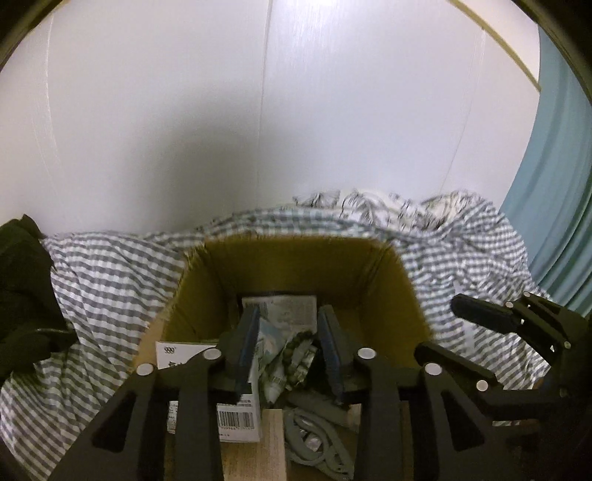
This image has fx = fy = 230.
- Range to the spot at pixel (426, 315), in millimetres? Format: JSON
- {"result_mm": 354}
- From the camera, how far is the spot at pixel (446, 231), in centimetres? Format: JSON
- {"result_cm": 41.3}
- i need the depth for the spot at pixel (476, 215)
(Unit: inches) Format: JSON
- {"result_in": 15.7}
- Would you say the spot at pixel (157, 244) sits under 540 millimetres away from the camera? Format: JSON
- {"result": true}
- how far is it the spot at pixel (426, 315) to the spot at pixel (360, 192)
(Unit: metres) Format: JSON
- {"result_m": 0.257}
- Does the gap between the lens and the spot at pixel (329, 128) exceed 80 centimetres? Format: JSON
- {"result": false}
